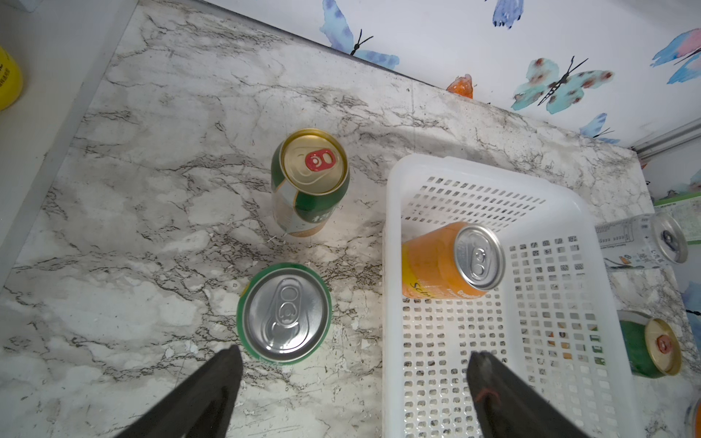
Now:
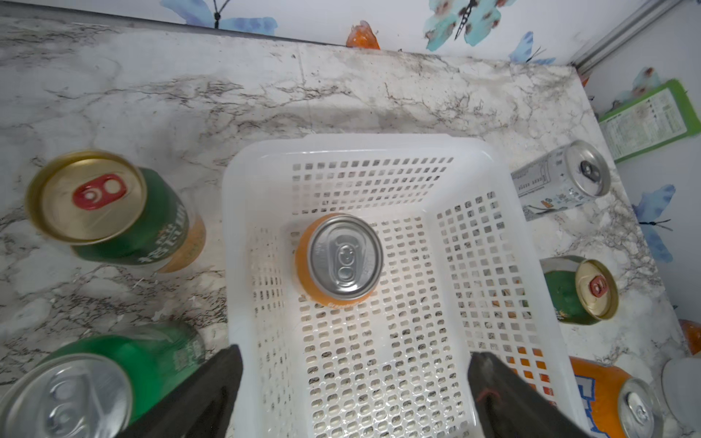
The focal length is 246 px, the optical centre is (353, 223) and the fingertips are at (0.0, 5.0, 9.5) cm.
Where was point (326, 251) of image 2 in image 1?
[465, 249]
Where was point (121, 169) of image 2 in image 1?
[333, 148]
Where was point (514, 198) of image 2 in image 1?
[596, 247]
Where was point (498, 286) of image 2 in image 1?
[568, 320]
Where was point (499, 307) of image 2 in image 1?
[566, 339]
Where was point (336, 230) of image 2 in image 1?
[473, 235]
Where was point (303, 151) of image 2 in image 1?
[441, 167]
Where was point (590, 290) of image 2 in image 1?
[657, 345]
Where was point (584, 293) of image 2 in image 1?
[652, 347]
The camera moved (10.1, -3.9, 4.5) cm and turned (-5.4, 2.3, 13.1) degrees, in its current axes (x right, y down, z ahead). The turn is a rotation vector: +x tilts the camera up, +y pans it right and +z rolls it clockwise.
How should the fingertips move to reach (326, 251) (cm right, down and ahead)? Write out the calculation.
Match in image 1: (465, 249)
Lens distortion: small
Without the rotation = (465, 249) rotated by (5.4, -2.3, -13.1) degrees = (454, 201)
Parallax in x = 454 − 326 = 128 px
Pixels from centre = 454 − 353 = 101 px
Depth = (focal length × move right − pixels from centre × move ahead) ÷ parallax = (246 × 10.1 − 101 × 4.5) ÷ 128 = (2484.6 − 454.5) ÷ 128 = 2030.1 ÷ 128 = 15.9 cm
Right of the camera = (x − centre x) × depth ÷ focal length = (326 − 353) × 15.9 ÷ 246 = -1.7 cm
Down from the camera = (y − centre y) × depth ÷ focal length = (251 − 223) × 15.9 ÷ 246 = 1.8 cm
From the fingertips = (right, down, depth) − fingertips = (-1.7, 1.8, 15.9) − (0.0, 5.0, 9.5) = (-1.7, -3.2, 6.4) cm
Would closing now pinch that exact spot? no
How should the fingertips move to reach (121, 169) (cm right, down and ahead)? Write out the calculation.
Match in image 1: (333, 148)
Lens distortion: small
Without the rotation = (333, 148) rotated by (5.4, -2.3, -13.1) degrees = (302, 130)
Parallax in x = 302 − 121 = 181 px
Pixels from centre = 302 − 353 = -51 px
Depth = (focal length × move right − pixels from centre × move ahead) ÷ parallax = (246 × 10.1 − (-51) × 4.5) ÷ 181 = (2484.6 − (-229.5)) ÷ 181 = 2714.1 ÷ 181 = 15.0 cm
Right of the camera ≈ -14.2 cm
Down from the camera ≈ -3.1 cm
From the fingertips = (right, down, depth) − fingertips = (-14.2, -3.1, 15.0) − (0.0, 5.0, 9.5) = (-14.2, -8.1, 5.5) cm
Would closing now pinch that exact spot? no
